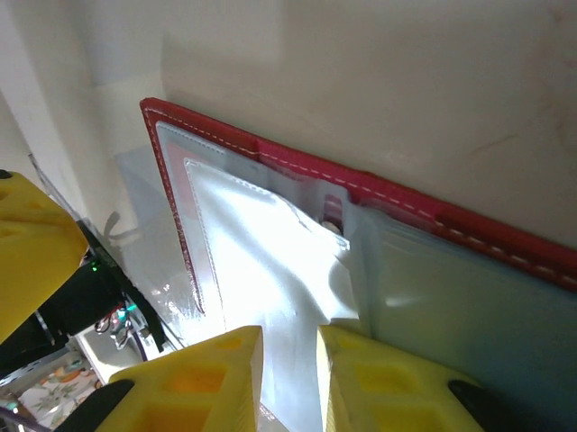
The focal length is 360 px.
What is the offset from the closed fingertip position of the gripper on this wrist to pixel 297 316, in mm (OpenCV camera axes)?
(2, -5, 8)

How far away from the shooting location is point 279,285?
0.101 m

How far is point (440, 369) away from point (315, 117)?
5.4 centimetres

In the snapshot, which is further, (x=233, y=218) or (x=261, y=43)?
(x=233, y=218)

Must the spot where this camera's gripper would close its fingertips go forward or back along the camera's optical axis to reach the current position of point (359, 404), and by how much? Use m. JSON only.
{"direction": "back", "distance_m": 0.037}

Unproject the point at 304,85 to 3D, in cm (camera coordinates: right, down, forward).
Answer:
(0.3, -2.5, 6.7)

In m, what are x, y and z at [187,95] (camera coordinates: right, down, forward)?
(-0.029, -0.035, 0.101)

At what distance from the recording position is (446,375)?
6.5 cm

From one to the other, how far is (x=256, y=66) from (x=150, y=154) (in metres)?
0.088

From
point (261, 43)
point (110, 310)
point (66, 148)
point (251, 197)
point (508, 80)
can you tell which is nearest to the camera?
point (508, 80)

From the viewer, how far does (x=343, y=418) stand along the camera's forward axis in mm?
58

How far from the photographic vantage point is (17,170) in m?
0.534

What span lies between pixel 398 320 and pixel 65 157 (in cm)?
33.9

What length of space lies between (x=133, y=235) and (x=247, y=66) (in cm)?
19.5

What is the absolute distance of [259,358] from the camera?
3.36 inches

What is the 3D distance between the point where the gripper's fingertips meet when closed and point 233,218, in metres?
0.038

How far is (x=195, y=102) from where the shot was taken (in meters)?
0.099

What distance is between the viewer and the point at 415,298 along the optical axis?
0.215ft

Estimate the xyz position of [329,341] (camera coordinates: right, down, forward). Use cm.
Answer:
(1.0, 2.9, 8.0)

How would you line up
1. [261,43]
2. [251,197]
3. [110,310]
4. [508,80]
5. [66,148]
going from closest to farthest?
[508,80] → [261,43] → [251,197] → [66,148] → [110,310]

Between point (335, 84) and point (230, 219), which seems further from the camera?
point (230, 219)

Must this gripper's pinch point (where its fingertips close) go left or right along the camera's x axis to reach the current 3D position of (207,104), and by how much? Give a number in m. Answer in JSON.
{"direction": "left", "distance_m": 0.023}

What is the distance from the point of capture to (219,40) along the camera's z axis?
80 mm

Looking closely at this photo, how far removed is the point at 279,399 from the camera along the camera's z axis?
0.475ft

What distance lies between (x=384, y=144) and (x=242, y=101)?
0.039 m

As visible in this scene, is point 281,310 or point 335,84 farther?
point 281,310

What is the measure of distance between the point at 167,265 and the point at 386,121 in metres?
0.178
